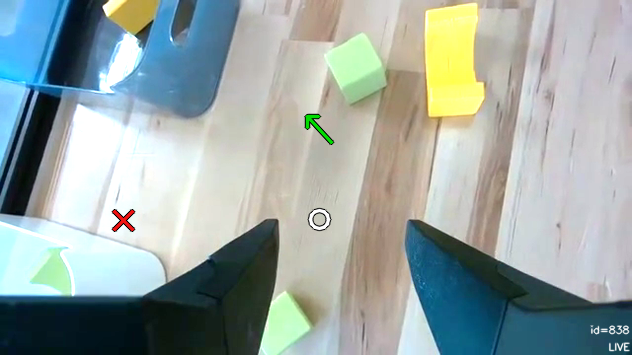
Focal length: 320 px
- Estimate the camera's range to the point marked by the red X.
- Close to 0.276m.
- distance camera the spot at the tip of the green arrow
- Its depth is about 0.244m.
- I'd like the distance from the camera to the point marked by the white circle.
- That's 0.229m.
